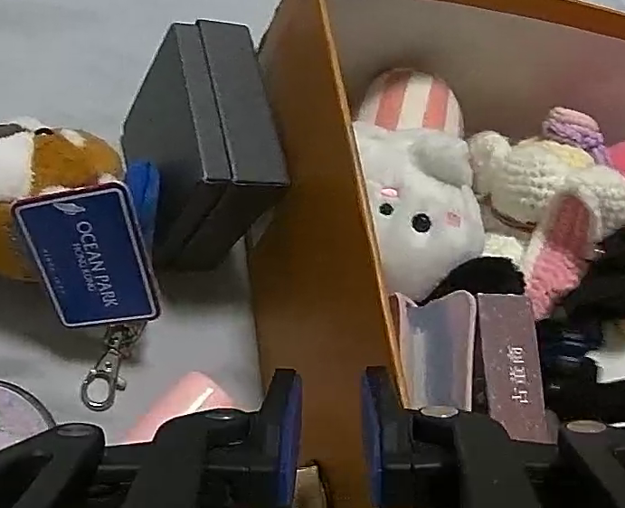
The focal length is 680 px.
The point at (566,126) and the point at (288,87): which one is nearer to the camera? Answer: the point at (288,87)
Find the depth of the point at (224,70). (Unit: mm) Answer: 246 millimeters
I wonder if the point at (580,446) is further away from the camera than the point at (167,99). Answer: no
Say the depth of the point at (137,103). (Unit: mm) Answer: 277 millimeters
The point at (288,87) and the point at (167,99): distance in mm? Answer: 47 millimeters
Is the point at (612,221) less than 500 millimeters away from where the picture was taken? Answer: yes
